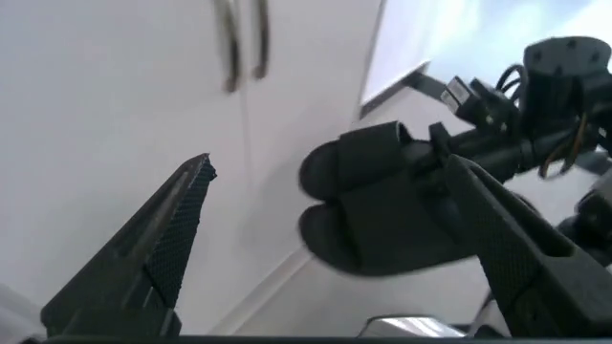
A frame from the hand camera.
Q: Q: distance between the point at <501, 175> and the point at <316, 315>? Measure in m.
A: roughly 0.555m
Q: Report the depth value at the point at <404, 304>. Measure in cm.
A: roughly 78.5cm
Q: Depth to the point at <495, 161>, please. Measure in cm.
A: roughly 29.9cm
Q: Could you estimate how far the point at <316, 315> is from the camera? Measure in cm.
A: roughly 71.9cm
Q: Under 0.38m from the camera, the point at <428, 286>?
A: nope
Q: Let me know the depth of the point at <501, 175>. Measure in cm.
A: roughly 29.5cm
